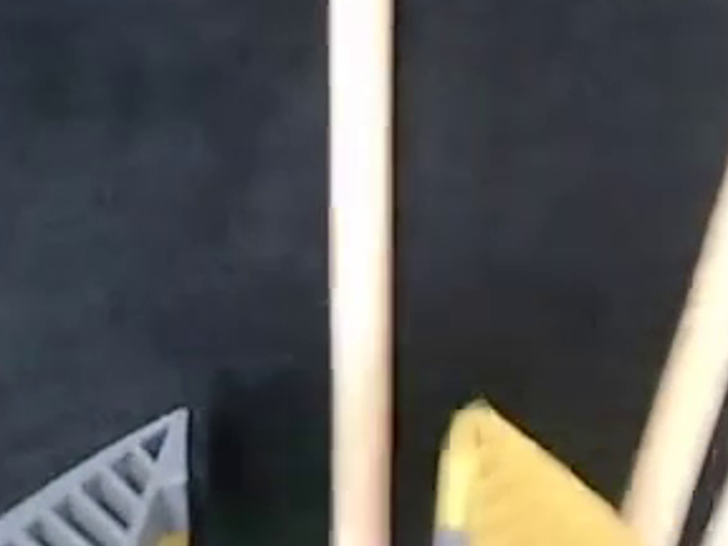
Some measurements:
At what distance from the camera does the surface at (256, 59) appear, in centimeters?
It's 11 centimeters away.

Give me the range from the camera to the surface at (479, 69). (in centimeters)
Maybe 11 centimeters.

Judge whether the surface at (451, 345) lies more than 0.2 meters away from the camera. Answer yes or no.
no

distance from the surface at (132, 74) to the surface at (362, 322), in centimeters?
3 centimeters or so.

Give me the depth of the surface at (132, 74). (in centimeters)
Around 11 centimeters.

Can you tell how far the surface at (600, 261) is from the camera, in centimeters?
It's about 11 centimeters away.

